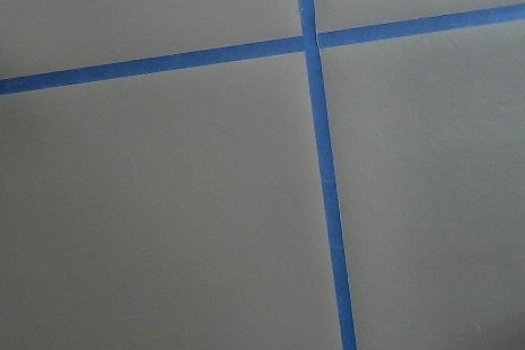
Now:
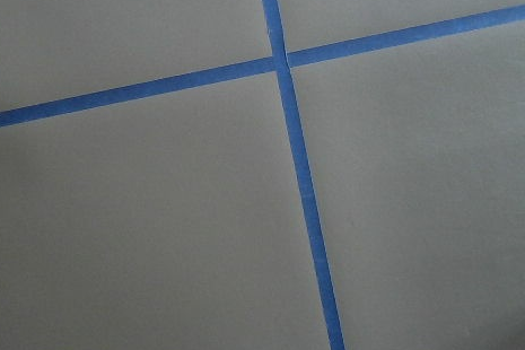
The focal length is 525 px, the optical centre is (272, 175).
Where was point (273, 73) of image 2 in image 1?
[302, 54]
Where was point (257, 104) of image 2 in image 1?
[283, 84]
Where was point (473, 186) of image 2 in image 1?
[497, 181]
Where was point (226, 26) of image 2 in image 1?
[256, 1]
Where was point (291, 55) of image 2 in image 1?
[322, 36]
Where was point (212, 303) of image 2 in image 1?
[225, 283]
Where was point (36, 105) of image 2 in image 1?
[55, 72]
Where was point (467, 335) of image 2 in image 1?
[479, 330]
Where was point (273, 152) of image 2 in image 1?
[296, 135]
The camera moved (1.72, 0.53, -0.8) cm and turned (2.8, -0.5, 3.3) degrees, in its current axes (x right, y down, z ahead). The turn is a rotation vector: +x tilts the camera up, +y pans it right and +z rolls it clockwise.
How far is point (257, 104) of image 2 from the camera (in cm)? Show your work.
In image 1: (283, 84)
Lens distortion: small
Corrected for the turn = (283, 84) rotated by (-2.8, 0.5, -3.3) degrees = (283, 110)
Disparity in x = 283 − 257 = 26 px
Pixels from centre = 283 − 272 = 11 px
Depth = (focal length × move right − pixels from centre × move ahead) ÷ disparity = (525 × 1.72 − 11 × (-0.8)) ÷ 26 = (903 − (-8.8)) ÷ 26 = 911.8 ÷ 26 = 35.1 cm
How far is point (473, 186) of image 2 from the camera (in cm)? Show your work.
In image 1: (497, 181)
Lens distortion: small
Corrected for the turn = (497, 181) rotated by (-2.8, 0.5, -3.3) degrees = (503, 194)
Disparity in x = 503 − 473 = 30 px
Pixels from centre = 503 − 272 = 231 px
Depth = (focal length × move right − pixels from centre × move ahead) ÷ disparity = (525 × 1.72 − 231 × (-0.8)) ÷ 30 = (903 − (-184.8)) ÷ 30 = 1087.8 ÷ 30 = 36.3 cm
